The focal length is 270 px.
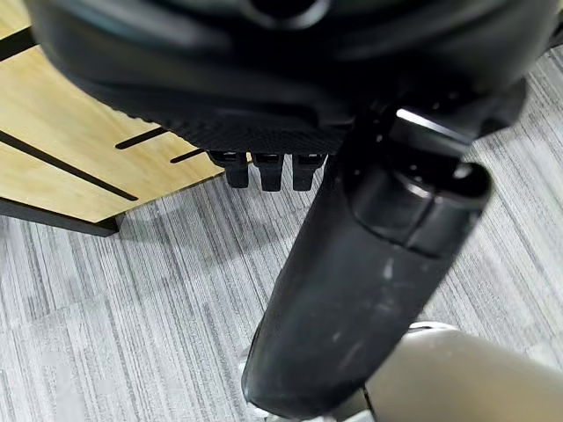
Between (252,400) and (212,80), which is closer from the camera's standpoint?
(212,80)

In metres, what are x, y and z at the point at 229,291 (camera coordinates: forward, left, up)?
(0.641, 0.159, -0.167)

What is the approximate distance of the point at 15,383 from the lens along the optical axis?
2.060ft

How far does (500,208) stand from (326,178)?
2.452 ft

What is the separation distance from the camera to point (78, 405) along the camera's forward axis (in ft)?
2.013

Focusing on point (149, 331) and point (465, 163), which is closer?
point (465, 163)

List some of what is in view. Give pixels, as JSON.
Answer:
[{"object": "wooden stand", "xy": [70, 140]}]

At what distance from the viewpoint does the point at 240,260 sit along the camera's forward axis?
2.140 feet

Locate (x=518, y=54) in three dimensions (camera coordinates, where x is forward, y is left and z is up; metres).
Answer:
(0.043, -0.036, 0.027)

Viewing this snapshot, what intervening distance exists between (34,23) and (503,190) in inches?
31.89

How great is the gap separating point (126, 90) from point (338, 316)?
61 millimetres

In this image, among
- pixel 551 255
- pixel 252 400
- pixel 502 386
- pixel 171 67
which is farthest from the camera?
pixel 551 255

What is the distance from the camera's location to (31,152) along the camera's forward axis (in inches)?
13.79

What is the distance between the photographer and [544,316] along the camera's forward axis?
1.922 ft

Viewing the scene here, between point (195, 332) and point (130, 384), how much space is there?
7.36 inches

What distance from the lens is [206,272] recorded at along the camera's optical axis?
652 millimetres

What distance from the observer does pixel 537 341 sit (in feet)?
1.889

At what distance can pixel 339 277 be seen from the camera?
54mm
